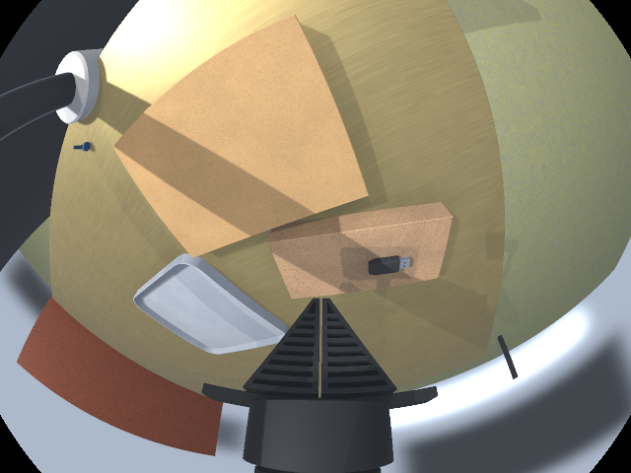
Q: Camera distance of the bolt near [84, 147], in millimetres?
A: around 152 millimetres
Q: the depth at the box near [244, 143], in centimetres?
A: around 16.0 centimetres
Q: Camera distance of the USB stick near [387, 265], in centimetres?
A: around 21.8 centimetres
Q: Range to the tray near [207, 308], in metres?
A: around 0.340 metres
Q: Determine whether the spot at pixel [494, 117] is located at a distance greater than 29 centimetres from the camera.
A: yes
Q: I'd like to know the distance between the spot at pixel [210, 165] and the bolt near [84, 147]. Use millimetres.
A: around 196 millimetres
